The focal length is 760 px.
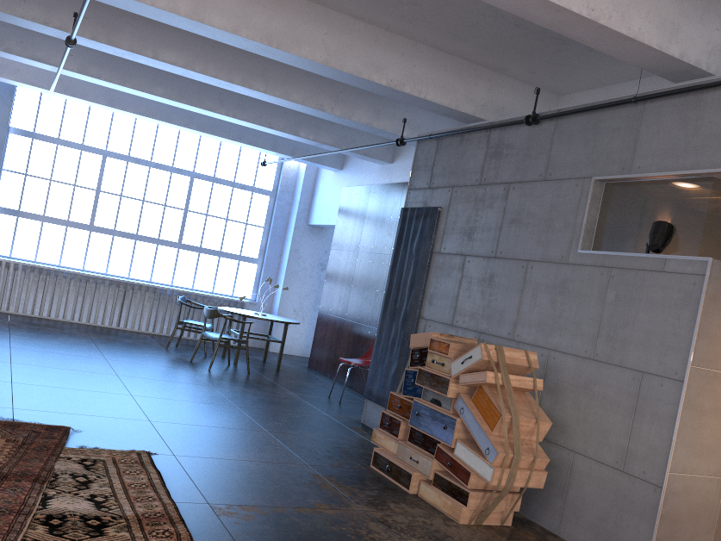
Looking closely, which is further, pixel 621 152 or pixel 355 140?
pixel 355 140

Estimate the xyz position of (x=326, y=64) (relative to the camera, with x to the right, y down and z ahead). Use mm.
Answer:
(-314, -1892, 7121)

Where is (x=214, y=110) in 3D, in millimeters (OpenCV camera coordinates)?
(-1980, -2159, 10546)

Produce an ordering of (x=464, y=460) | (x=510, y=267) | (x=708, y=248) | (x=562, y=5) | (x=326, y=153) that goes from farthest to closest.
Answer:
(x=326, y=153) > (x=510, y=267) > (x=464, y=460) > (x=708, y=248) > (x=562, y=5)

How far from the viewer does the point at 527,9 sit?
488 centimetres

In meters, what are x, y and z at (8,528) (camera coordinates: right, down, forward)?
(-1.73, 1.27, 3.78)

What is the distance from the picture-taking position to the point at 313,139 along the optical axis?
1116 cm

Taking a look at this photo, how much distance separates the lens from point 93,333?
1212 cm

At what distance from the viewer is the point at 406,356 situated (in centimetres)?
800

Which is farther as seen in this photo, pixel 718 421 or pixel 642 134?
pixel 642 134

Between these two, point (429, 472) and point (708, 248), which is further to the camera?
point (429, 472)

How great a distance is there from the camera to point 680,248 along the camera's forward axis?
515cm

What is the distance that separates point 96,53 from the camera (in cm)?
990

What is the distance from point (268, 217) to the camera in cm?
1476

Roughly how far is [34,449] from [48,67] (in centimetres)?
619

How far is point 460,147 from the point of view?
787 centimetres

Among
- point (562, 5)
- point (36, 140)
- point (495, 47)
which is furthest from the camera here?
point (36, 140)

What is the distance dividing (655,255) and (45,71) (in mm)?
9545

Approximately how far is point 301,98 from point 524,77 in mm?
2595

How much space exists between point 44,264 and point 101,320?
4.32 ft

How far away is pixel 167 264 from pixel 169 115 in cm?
300

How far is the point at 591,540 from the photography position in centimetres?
521

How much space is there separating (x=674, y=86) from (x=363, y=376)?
22.4 feet
